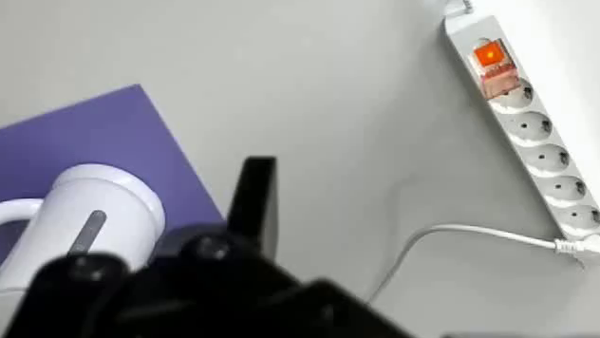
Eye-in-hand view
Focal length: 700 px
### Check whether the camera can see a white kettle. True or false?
True.

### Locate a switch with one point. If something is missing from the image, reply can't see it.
(x=489, y=54)

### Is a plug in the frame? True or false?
True.

